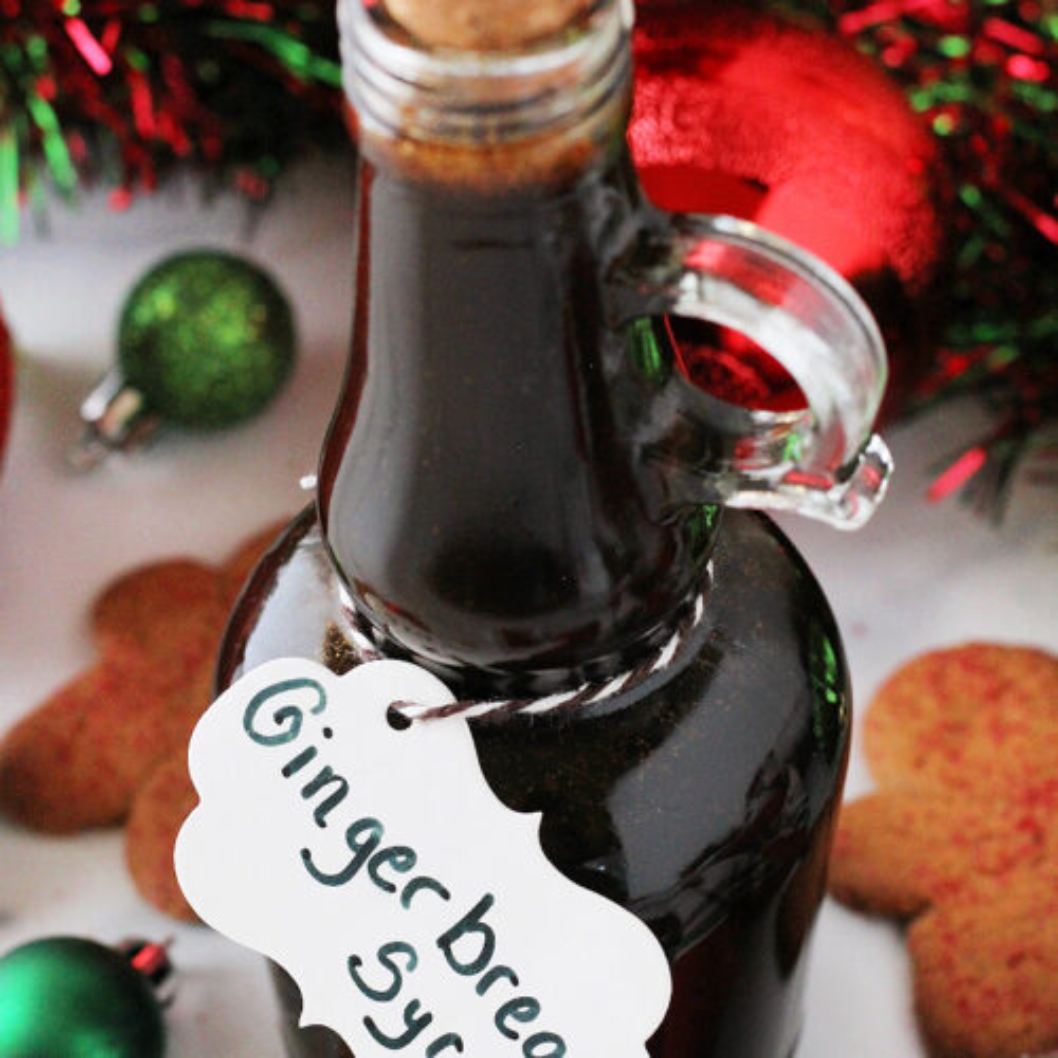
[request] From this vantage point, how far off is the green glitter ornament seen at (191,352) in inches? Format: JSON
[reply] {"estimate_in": 15.0}
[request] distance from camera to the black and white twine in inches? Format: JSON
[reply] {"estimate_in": 10.5}
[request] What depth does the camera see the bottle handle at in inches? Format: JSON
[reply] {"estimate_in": 9.4}
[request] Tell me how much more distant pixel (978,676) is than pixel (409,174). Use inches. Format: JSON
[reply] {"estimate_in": 5.5}
